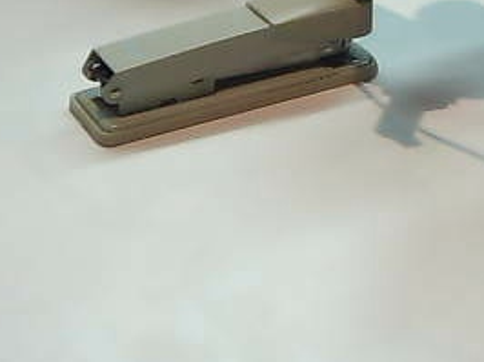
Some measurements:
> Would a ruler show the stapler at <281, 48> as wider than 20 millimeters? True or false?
True
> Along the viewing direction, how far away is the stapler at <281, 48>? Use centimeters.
39.9 centimeters
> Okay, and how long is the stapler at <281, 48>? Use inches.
6.1 inches
